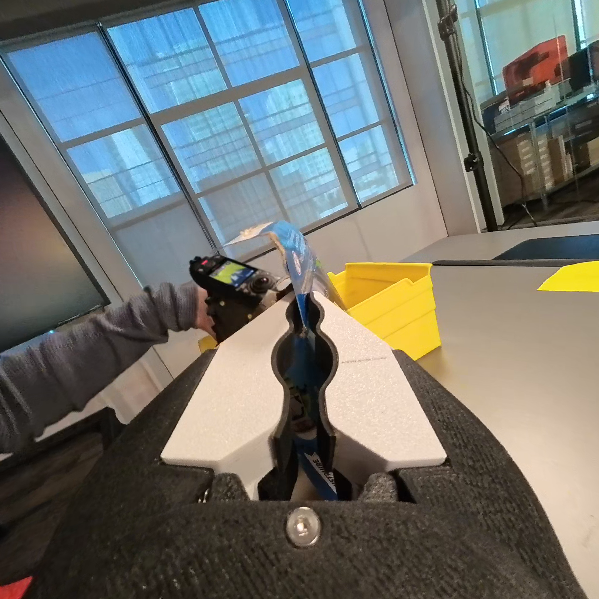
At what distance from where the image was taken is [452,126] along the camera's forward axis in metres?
2.906

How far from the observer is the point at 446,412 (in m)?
0.072

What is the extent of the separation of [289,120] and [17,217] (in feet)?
8.183

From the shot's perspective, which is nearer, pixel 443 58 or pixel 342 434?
pixel 342 434

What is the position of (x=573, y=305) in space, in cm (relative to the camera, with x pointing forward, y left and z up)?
(31.8, -29.9, -0.8)

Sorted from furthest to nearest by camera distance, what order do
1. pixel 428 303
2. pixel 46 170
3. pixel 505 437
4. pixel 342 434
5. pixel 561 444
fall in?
pixel 46 170 > pixel 428 303 > pixel 505 437 > pixel 561 444 > pixel 342 434

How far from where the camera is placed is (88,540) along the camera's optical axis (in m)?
0.050

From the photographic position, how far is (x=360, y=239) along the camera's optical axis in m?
3.187

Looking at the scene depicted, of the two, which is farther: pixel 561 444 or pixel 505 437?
pixel 505 437

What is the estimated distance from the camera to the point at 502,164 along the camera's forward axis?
318.2cm

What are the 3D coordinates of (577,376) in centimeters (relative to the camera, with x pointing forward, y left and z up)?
(23.2, -22.6, -6.3)

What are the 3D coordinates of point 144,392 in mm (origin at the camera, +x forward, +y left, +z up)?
(2468, 1290, -784)

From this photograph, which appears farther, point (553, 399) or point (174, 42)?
point (174, 42)

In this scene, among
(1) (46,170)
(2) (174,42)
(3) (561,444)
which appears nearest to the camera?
(3) (561,444)

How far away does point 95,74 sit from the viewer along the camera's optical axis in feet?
8.194

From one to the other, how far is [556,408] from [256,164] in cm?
308.2

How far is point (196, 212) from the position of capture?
9.104 feet

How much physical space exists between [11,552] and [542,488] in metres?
2.359

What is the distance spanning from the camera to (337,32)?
3.027m

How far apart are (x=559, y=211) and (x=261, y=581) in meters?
3.791

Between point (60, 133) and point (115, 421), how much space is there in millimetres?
2361

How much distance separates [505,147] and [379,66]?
59.57 inches

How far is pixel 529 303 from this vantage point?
1.164 feet
